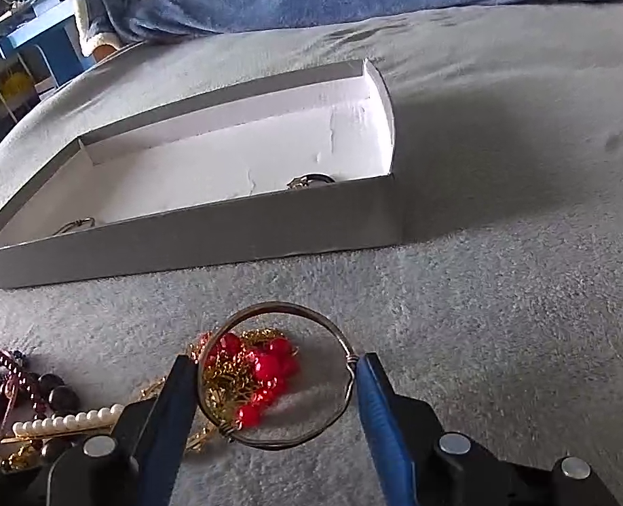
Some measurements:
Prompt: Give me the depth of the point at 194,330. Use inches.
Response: 7.0

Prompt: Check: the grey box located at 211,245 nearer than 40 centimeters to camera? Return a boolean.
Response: True

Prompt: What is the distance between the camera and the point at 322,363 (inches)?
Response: 6.0

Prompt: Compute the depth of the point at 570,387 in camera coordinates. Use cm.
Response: 11.7

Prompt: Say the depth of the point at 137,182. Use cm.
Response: 31.5

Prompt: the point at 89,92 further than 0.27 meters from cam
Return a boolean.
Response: True

